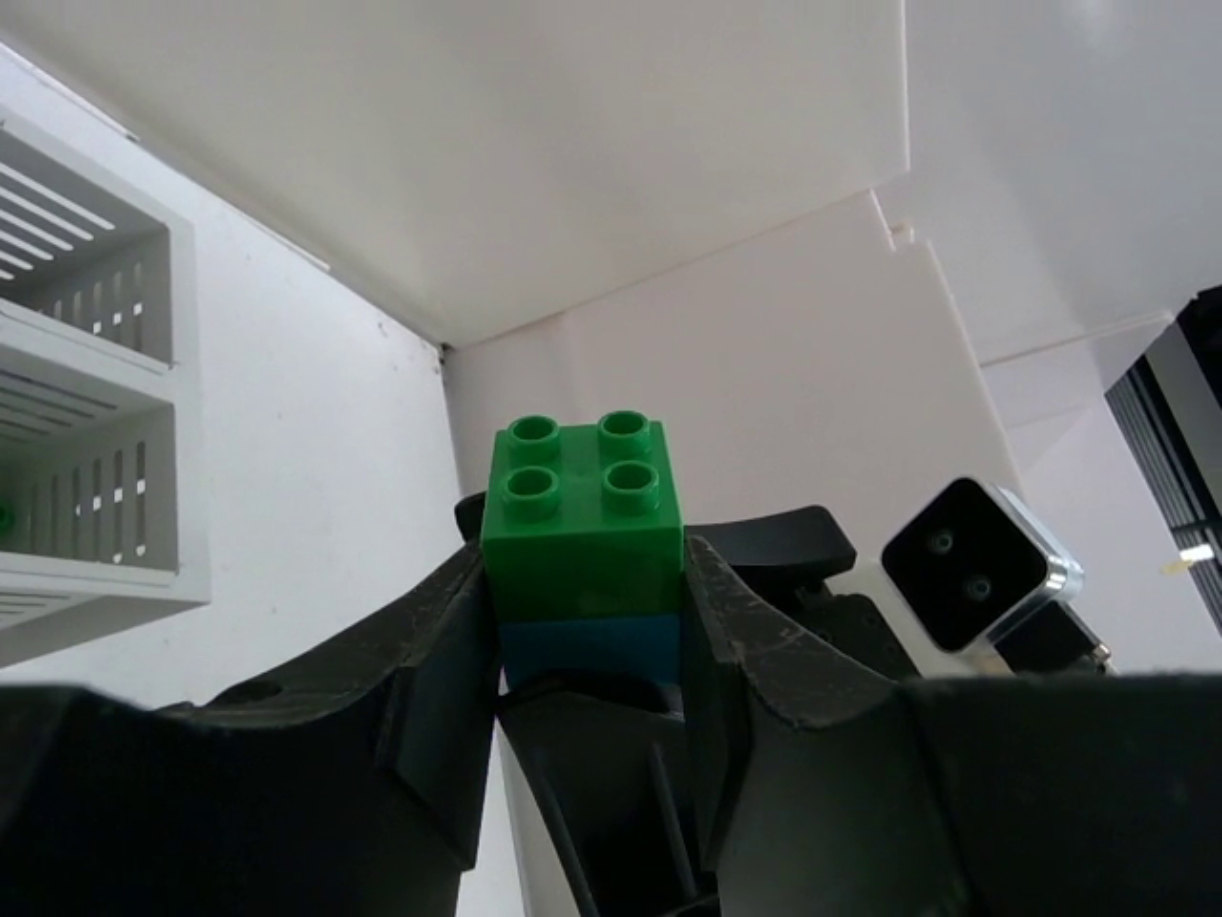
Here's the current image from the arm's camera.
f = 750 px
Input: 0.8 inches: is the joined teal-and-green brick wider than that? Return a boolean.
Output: True
